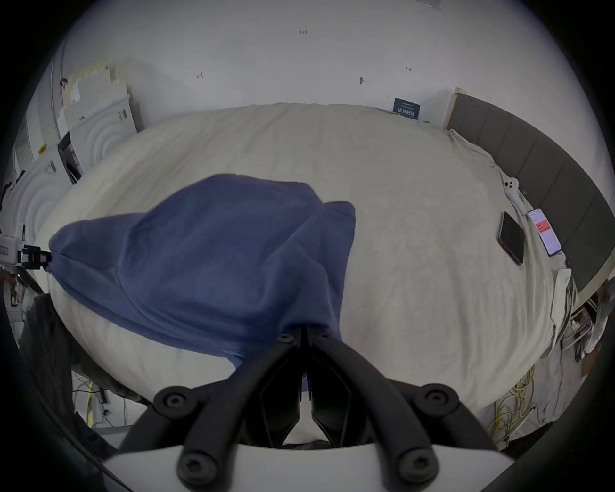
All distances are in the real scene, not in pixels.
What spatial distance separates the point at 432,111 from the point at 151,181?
4.613 ft

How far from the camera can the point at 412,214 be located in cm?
22.5

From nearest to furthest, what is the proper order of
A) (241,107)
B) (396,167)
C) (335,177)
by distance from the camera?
(335,177)
(396,167)
(241,107)

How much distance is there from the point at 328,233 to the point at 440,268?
0.139 meters

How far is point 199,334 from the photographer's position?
4.76 inches

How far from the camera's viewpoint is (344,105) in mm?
762

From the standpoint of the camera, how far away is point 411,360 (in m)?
0.120

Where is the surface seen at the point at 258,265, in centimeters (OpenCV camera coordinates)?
(-4.1, 1.6, 14.9)

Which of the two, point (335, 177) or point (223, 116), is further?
point (223, 116)

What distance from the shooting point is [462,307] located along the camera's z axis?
0.144m

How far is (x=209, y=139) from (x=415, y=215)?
48.9cm

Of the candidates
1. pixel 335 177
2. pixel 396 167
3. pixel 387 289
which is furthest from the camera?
pixel 396 167

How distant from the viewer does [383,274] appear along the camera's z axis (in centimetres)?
17.0

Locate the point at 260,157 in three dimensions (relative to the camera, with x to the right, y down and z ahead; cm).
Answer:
(-8.6, -16.2, 29.9)

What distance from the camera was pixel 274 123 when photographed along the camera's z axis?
0.449 metres

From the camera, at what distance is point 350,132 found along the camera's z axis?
412mm

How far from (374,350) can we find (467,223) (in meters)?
0.265

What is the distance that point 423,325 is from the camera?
13.8cm

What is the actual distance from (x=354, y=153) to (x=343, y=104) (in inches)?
29.89

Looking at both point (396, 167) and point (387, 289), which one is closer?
point (387, 289)

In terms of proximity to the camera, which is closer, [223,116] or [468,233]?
[468,233]

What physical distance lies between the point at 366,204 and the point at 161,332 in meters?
0.273

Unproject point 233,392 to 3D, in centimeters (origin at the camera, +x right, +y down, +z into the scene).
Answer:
(-2.5, 4.9, 4.5)
